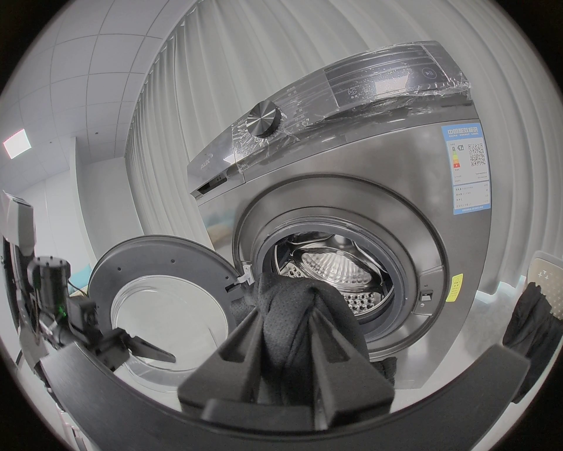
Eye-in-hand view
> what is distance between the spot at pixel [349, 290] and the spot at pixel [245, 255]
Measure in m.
0.451 metres
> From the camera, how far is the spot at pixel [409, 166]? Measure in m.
0.142 metres
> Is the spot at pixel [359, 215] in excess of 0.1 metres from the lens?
Yes
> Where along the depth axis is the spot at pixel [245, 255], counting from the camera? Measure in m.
0.365 metres
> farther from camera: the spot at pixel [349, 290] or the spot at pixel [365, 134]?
The spot at pixel [349, 290]
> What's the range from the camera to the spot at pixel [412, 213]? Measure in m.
0.161 metres
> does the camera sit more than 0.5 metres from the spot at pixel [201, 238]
Yes
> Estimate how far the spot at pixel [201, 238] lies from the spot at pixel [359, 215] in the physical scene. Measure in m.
1.323 metres
